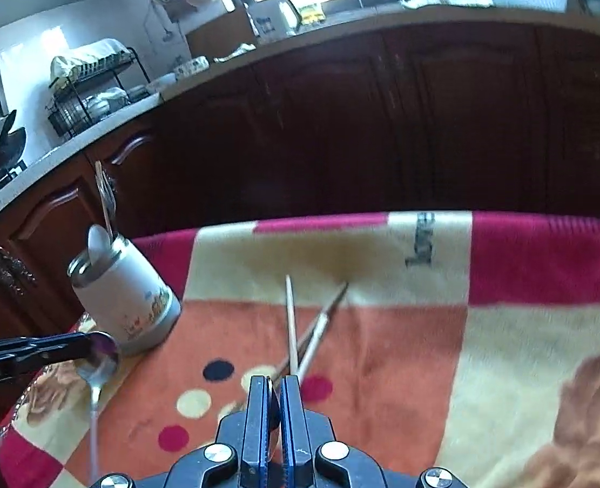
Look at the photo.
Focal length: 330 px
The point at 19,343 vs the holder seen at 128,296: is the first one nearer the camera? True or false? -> true
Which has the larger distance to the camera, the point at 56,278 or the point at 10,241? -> the point at 56,278
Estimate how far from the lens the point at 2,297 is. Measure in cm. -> 60.9 centimeters
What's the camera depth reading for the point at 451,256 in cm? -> 27.6 centimeters
